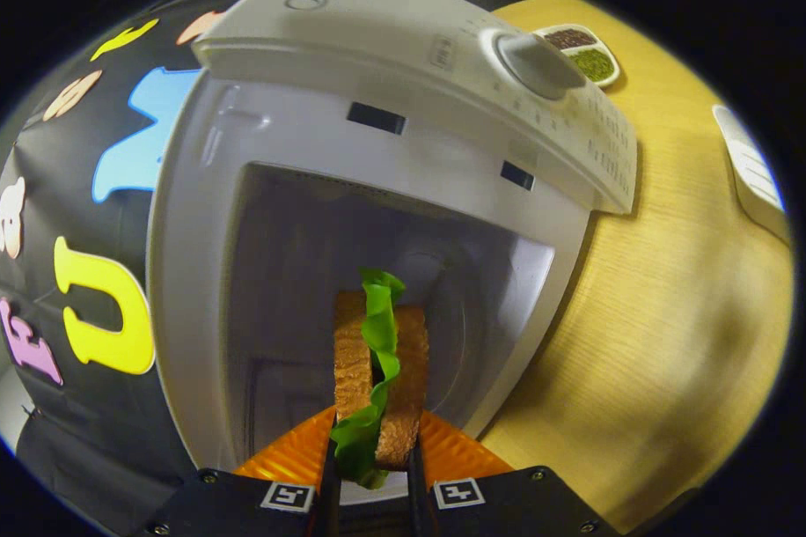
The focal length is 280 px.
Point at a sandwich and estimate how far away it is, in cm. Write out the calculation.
Location: (380, 336)
Edge pixels: (334, 377), (427, 380)
Size in pixels = √((427 − 334)² + (380 − 377)²) = 93 px
Real size ≈ 3.8 cm
Distance from the camera = focal length × real size ÷ size in pixels = 280 × 3.8 ÷ 93 = 11.4 cm
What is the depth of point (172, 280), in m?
0.09
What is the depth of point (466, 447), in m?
0.09
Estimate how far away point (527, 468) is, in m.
0.06
